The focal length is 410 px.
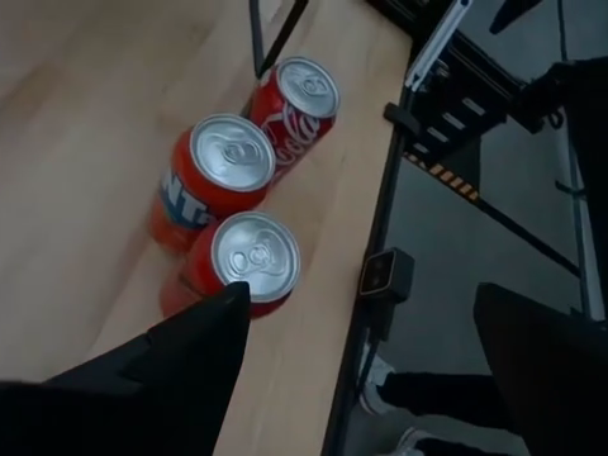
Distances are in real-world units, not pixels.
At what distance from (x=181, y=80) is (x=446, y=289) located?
58.37 inches

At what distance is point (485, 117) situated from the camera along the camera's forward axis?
2.280 ft

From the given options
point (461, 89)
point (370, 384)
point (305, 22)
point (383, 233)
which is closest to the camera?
point (383, 233)

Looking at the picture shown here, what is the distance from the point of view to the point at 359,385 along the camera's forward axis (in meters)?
0.372

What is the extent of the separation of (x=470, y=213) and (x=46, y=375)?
6.283ft

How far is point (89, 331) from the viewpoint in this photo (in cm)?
29.4

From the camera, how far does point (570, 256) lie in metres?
2.250

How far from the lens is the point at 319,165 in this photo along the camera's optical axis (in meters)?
0.450

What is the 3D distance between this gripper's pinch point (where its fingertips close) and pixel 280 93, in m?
0.221

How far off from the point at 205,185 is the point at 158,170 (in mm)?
139

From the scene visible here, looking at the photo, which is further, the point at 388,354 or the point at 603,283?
the point at 603,283

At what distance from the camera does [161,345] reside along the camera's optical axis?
0.230ft

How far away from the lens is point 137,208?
1.120 feet

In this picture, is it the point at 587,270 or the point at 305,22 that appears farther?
the point at 587,270

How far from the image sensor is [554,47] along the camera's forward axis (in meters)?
3.126

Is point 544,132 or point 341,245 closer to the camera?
point 341,245

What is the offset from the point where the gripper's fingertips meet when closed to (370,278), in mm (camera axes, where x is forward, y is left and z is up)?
(290, -49, -29)

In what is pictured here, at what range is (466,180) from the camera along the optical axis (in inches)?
77.77

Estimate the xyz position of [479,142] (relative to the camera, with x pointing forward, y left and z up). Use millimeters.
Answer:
(2180, -955, 466)

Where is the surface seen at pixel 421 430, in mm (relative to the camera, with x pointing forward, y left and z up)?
(1293, -379, -653)

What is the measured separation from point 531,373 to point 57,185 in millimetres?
339

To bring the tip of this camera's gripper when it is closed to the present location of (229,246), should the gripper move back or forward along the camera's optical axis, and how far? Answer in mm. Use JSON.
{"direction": "forward", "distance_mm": 124}

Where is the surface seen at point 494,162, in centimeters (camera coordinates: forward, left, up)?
(221.7, -105.8, 36.2)

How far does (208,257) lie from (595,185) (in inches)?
119.02

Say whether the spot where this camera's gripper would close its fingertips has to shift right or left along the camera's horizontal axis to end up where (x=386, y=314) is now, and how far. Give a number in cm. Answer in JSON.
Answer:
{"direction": "right", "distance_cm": 6.0}

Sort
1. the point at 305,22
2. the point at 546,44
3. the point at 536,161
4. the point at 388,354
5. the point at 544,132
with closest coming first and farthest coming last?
the point at 305,22, the point at 388,354, the point at 536,161, the point at 544,132, the point at 546,44

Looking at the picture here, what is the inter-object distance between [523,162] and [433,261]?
1174mm
